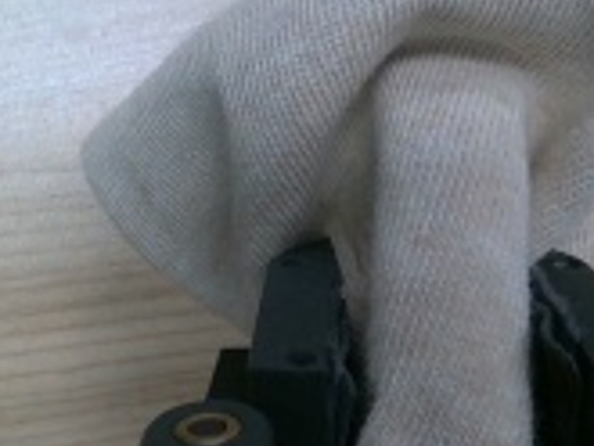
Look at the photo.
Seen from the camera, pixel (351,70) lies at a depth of 9.1 centimeters.
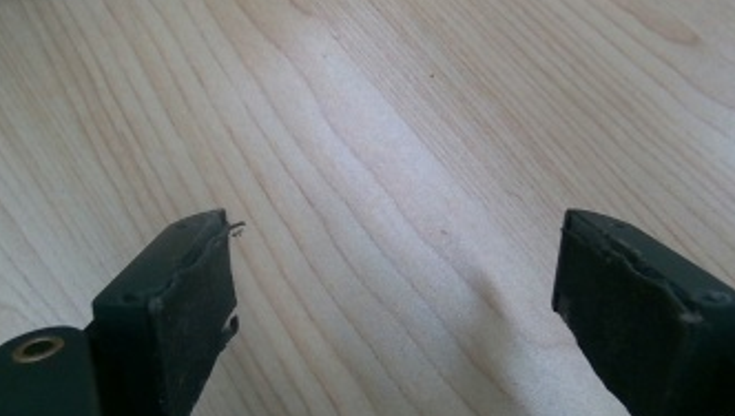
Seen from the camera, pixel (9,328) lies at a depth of 13.3 centimeters.
